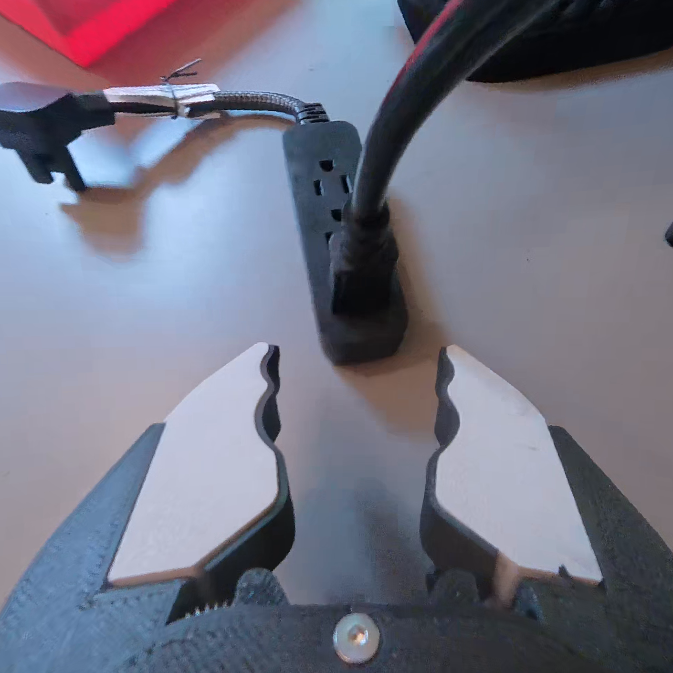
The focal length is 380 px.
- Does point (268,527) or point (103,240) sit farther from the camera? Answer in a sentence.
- Point (103,240) is further.
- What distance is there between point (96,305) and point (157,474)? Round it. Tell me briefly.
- roughly 6 inches
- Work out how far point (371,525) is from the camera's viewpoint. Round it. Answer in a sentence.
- I'd say 6 inches.
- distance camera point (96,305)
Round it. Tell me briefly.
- Around 8 inches.
